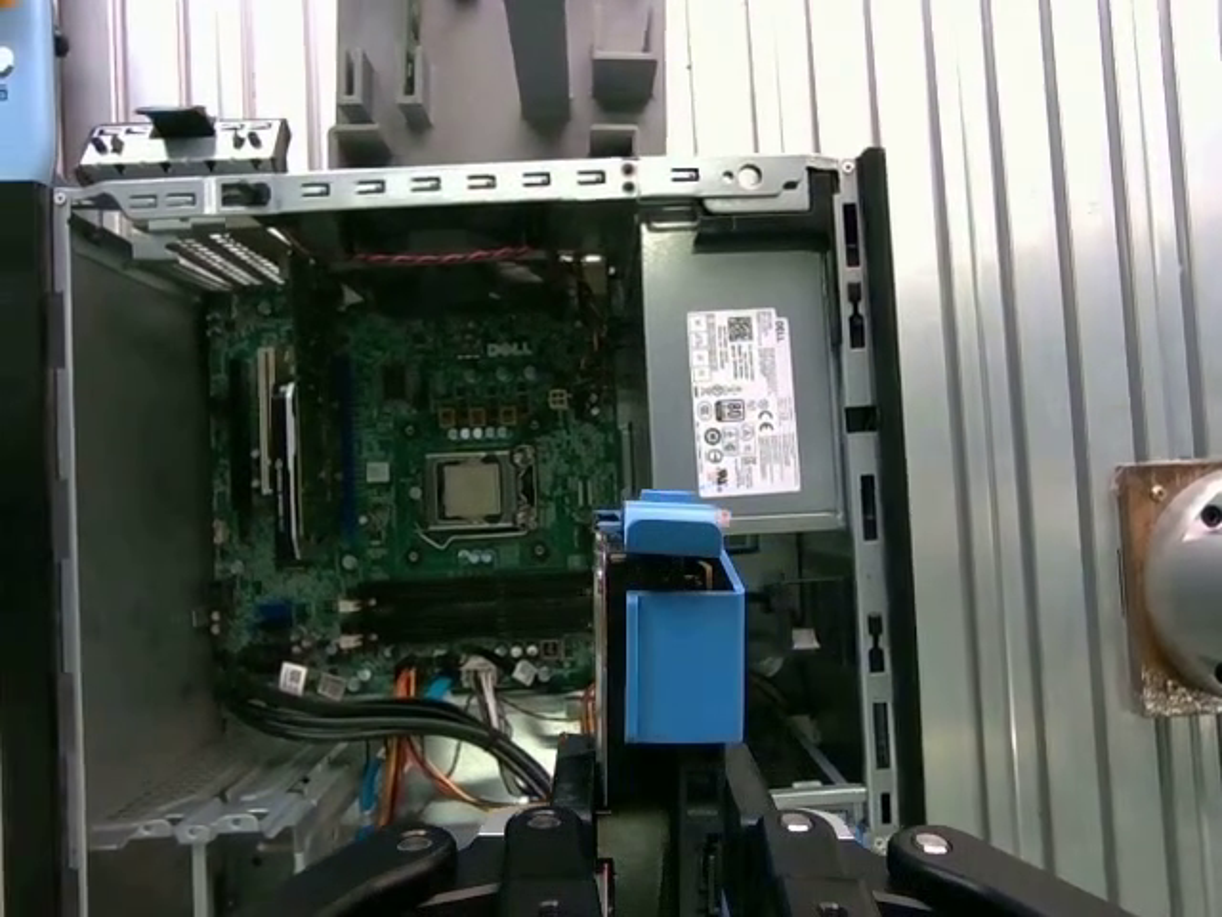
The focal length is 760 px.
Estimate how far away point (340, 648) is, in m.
0.440
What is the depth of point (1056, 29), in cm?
48.8
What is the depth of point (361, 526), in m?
0.445
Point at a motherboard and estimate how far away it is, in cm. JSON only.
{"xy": [417, 453], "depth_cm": 44.9}
